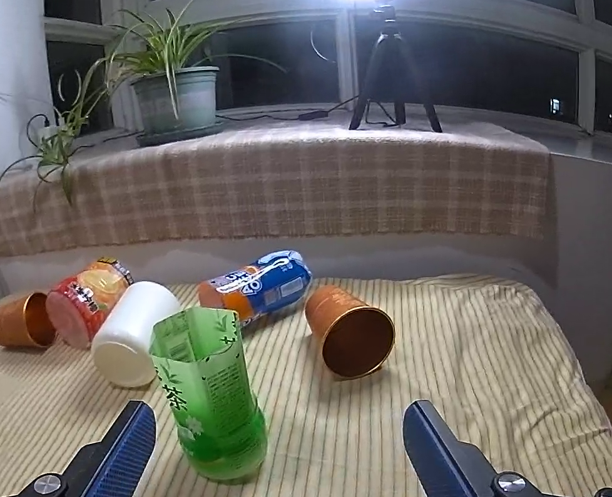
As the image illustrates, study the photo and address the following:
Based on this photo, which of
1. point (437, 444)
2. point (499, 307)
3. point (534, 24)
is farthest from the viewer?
point (534, 24)

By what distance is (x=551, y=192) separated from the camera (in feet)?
1.513

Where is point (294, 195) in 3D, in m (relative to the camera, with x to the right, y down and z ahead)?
(-0.014, -0.067, 0.485)

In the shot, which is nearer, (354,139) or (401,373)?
(401,373)

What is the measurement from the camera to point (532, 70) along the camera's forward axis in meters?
1.061

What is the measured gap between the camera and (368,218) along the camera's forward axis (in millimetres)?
491

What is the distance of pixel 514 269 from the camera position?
0.513 m

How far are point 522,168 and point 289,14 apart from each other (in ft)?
2.915

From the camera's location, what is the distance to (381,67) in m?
0.491

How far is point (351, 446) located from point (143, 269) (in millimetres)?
412

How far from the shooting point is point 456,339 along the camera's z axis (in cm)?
36.7

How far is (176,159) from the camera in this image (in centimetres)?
47.4

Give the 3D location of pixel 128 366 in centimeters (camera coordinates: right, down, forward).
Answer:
(-16.1, 10.4, 31.1)

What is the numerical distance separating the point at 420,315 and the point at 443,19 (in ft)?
3.451

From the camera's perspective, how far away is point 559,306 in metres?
0.536

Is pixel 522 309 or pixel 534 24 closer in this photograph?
pixel 522 309

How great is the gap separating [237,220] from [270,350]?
0.192 meters

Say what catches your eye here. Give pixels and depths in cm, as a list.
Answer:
- white cylindrical cup [134, 334]: 31.0 cm
- green translucent cut-bottle cup [218, 397]: 20.7 cm
